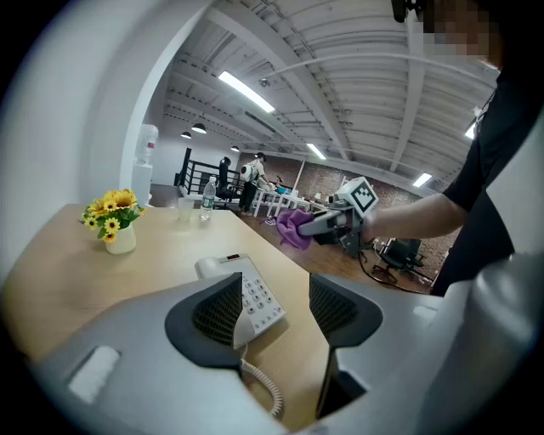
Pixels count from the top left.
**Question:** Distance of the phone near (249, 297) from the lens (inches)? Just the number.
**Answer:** 11

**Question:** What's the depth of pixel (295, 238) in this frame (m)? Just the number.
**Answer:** 0.25

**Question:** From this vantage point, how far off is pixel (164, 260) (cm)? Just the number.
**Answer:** 31

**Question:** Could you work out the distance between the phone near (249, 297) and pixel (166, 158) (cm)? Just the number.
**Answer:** 641

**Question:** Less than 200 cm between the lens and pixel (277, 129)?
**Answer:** no

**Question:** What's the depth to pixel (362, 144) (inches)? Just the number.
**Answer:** 123

